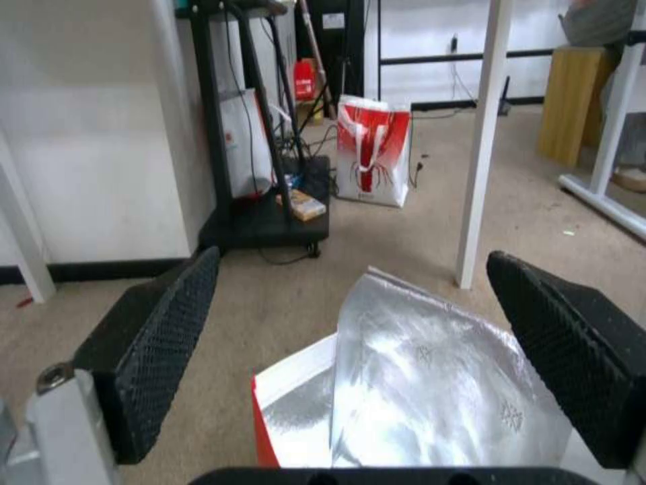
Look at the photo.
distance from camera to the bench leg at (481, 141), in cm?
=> 70.6
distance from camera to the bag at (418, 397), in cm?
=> 38.6
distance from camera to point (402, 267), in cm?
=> 98.8
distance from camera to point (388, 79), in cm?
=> 270.4
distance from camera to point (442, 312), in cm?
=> 34.1
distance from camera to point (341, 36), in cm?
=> 254.2
